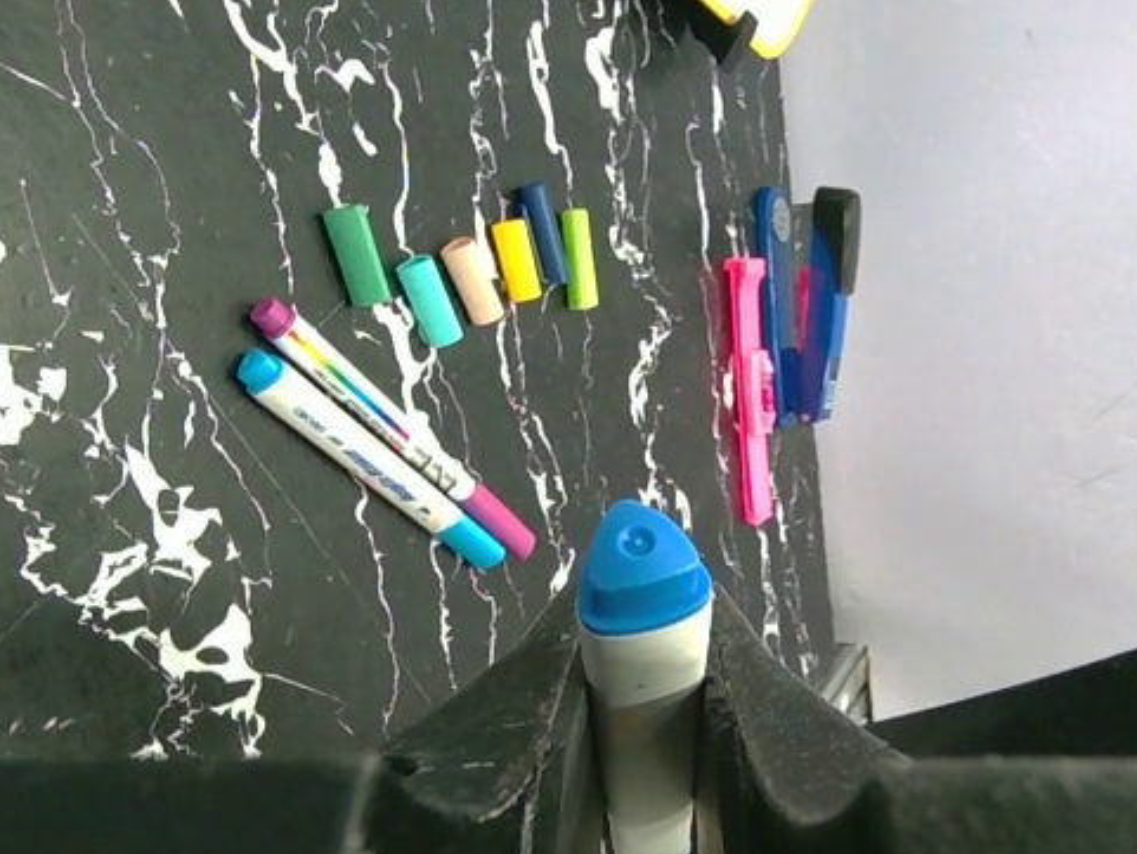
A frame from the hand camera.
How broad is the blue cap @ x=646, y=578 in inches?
About 0.5 in across.

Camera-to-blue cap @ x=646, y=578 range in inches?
That's 4.1 in.

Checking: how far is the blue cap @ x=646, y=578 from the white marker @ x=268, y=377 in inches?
Just about 7.5 in.

